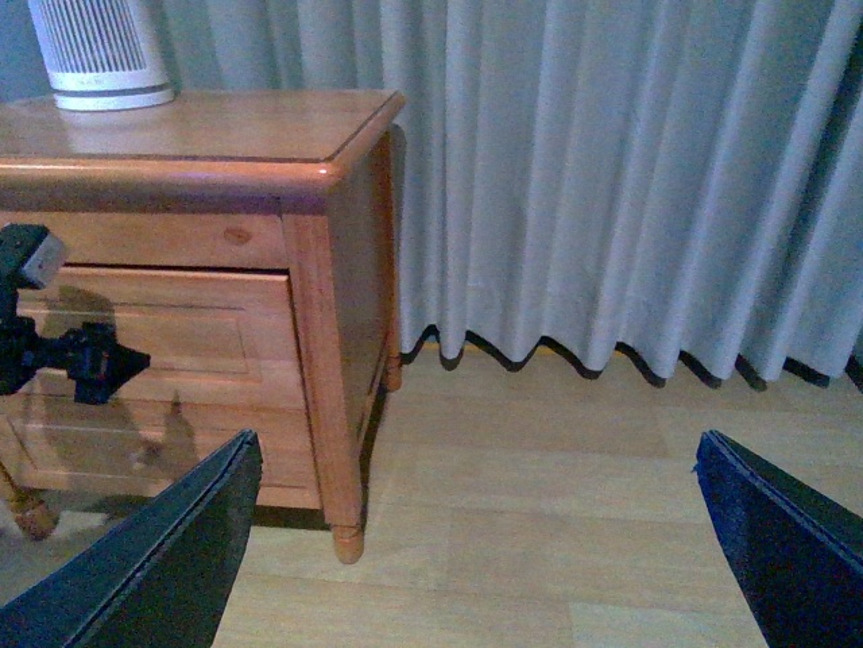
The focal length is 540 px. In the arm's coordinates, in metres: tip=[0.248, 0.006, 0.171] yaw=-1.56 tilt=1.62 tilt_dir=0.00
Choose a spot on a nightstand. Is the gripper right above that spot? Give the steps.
Nightstand: pixel (310, 269)
Where the gripper would land: below the picture
Error right in the picture ~ -0.115 m
Error up in the picture ~ 0.355 m
Picture right, in the arm's axes = (cos(yaw), sin(yaw)) = (cos(-1.56), sin(-1.56)) = (0.011, -1.000)
Picture up, in the arm's axes = (-sin(yaw), cos(yaw)) = (1.000, 0.011)
Move = error right * picture right + error up * picture up = -0.115 * (0.011, -1.000) + 0.355 * (1.000, 0.011) = (0.354, 0.119) m
Goal = tip + move = (0.248, 0.006) + (0.354, 0.119) = (0.602, 0.125) m
Distance to move = sqrt(0.354**2 + 0.119**2) = 0.373 m
Lined up (within 0.02 m)? 0.373 >= 0.02, so no
